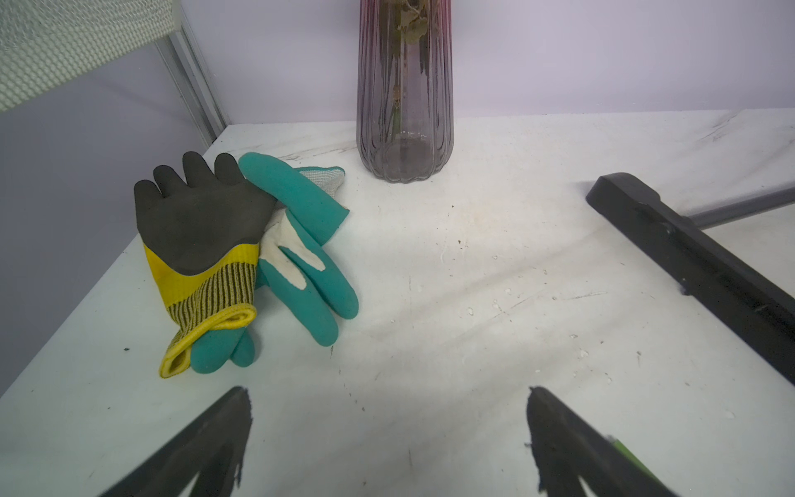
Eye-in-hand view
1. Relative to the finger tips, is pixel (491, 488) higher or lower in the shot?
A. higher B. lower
B
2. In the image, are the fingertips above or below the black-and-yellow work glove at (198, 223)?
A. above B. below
B
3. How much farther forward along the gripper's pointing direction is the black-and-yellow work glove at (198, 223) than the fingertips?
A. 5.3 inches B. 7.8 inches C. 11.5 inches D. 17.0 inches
A
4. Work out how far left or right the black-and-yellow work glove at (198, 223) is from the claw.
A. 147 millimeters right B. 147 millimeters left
B
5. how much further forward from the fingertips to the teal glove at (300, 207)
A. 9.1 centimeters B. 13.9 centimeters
B
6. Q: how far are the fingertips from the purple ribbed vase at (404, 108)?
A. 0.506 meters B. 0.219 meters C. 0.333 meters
B
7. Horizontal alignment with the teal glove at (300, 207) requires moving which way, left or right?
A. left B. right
A
